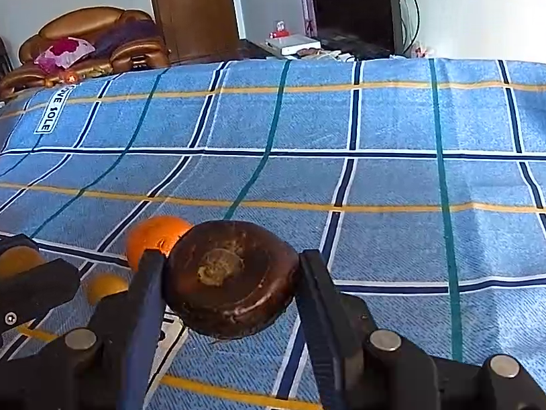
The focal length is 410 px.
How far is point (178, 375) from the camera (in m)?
0.180
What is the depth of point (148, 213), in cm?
31.9
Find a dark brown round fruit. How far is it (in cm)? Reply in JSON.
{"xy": [232, 296], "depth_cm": 10.0}
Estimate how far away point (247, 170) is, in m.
0.360
